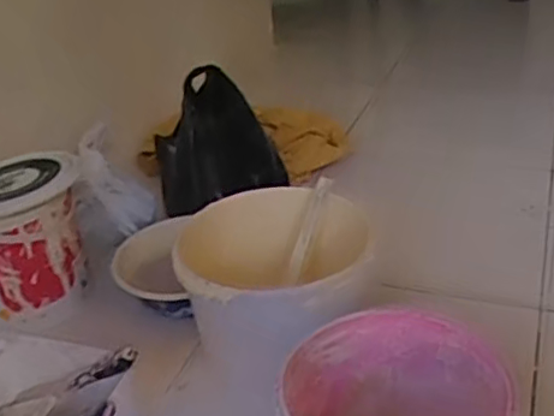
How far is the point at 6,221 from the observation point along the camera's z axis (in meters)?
0.840

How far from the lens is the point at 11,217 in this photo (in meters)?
0.841

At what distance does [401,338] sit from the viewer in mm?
599

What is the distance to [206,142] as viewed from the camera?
1.036 m

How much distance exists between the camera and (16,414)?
2.406ft

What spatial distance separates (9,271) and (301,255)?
389mm

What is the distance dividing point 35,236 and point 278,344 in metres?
0.396

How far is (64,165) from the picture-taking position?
2.982ft

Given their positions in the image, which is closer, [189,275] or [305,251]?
[189,275]

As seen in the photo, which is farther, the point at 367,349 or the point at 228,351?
the point at 228,351

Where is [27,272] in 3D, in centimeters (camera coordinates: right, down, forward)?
(-32.5, 8.3, 87.6)

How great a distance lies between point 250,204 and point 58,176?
282 millimetres

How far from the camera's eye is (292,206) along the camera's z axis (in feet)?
2.601

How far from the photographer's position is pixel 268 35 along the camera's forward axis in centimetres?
230.5

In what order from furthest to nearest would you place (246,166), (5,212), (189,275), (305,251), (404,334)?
(246,166) > (5,212) > (305,251) > (189,275) > (404,334)

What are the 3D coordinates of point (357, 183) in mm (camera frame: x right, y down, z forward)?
(150, -46, 1258)

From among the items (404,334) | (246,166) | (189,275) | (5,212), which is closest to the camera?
(404,334)

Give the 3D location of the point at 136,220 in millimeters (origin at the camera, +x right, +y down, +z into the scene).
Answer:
(-224, 20, 1072)

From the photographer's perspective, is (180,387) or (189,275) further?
(180,387)

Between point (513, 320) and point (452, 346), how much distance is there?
346 millimetres

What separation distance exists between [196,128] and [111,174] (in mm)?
153

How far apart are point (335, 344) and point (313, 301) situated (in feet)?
0.152

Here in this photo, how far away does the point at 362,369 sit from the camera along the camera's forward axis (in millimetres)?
627
